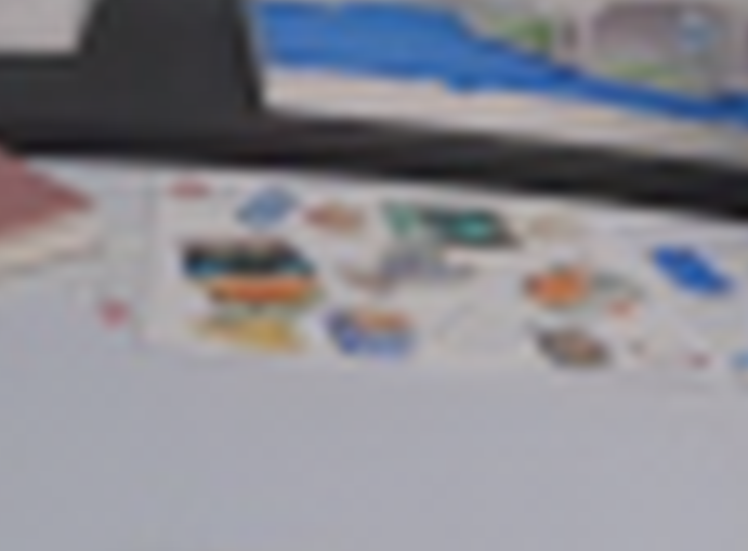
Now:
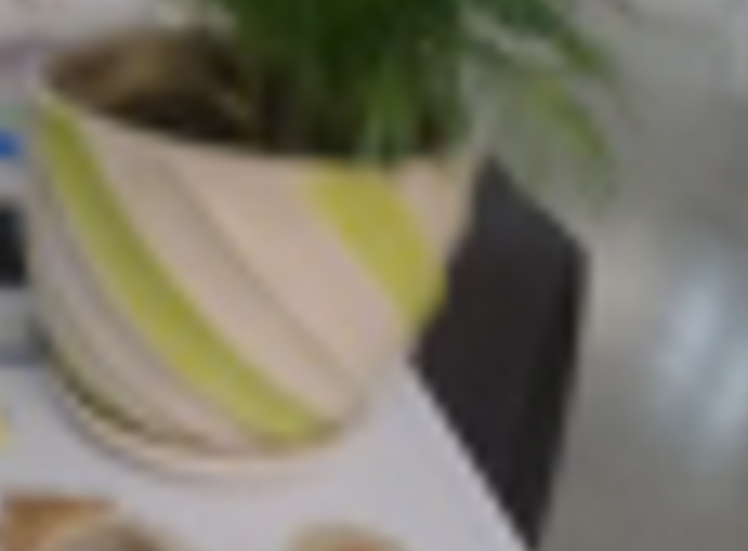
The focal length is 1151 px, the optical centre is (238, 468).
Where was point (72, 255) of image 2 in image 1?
out of view
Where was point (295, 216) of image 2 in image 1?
out of view
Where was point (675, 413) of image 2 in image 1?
out of view
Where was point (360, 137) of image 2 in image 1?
out of view
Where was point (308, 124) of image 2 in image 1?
out of view
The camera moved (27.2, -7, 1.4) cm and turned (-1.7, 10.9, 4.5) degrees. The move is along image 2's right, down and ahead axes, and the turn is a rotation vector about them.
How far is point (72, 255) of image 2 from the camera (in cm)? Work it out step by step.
Match in image 1: out of view, so can't triangulate
Depth by eye ≈ 41.0 cm
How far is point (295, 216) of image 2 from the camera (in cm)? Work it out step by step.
Match in image 1: out of view, so can't triangulate
Depth by eye ≈ 37.4 cm
